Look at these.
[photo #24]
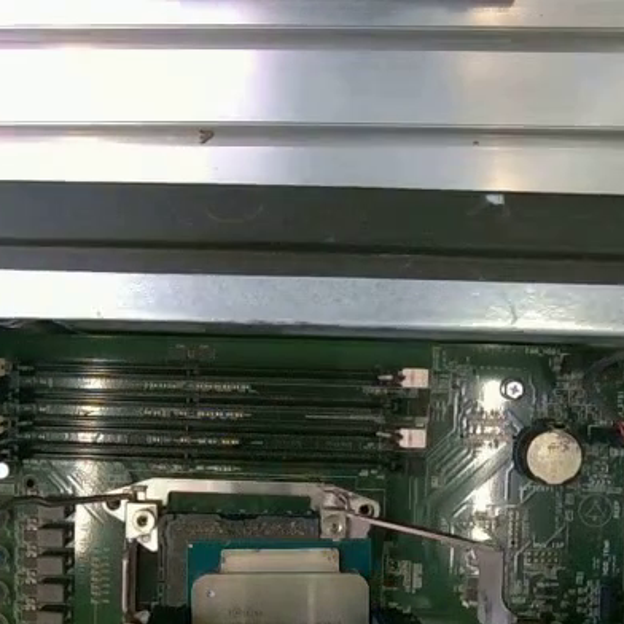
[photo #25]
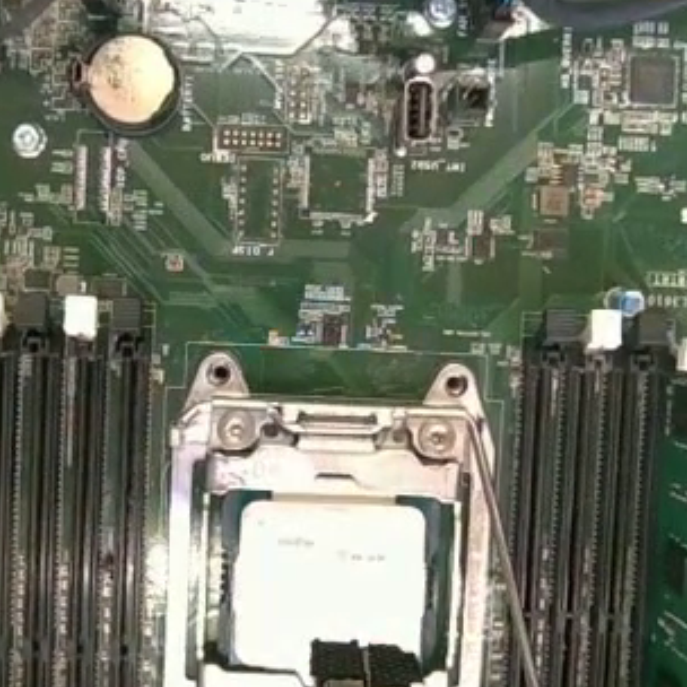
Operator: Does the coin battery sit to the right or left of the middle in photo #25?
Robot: left
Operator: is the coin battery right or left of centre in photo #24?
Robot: right
